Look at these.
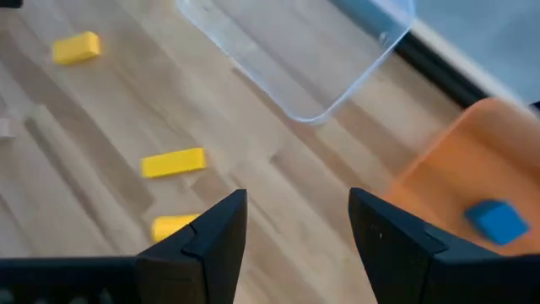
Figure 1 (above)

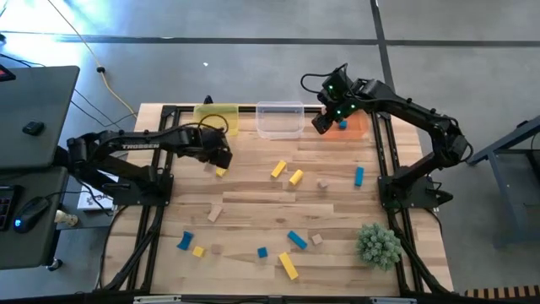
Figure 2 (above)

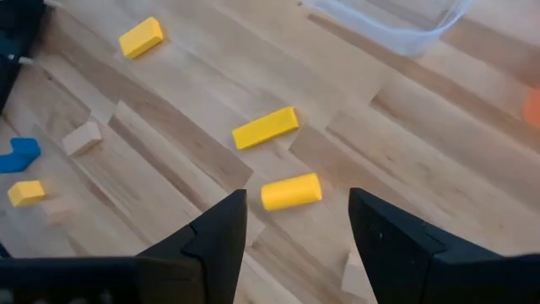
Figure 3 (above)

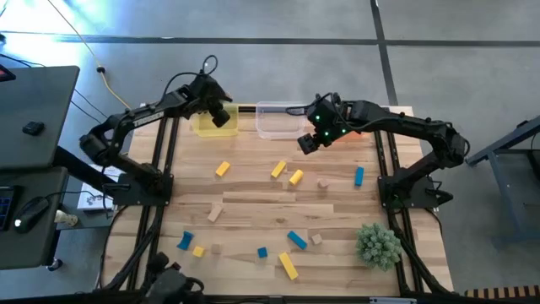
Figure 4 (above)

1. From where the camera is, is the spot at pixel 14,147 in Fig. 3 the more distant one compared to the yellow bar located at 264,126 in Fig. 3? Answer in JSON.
{"result": true}
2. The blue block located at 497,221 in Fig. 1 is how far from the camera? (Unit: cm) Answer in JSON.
{"result_cm": 24.4}
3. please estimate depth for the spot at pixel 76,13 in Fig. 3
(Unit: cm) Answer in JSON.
{"result_cm": 42.6}
